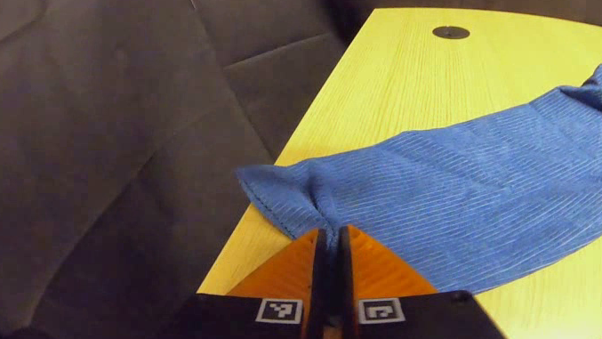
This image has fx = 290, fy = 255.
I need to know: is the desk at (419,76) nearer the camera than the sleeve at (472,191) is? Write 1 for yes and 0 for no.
0
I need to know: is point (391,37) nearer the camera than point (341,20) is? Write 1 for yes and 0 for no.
1
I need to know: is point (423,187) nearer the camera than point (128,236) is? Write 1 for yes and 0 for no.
1
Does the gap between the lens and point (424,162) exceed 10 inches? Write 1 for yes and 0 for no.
0
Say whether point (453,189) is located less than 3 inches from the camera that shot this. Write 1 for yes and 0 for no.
0
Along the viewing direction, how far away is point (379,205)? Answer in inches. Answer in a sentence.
It's 6.2 inches away.
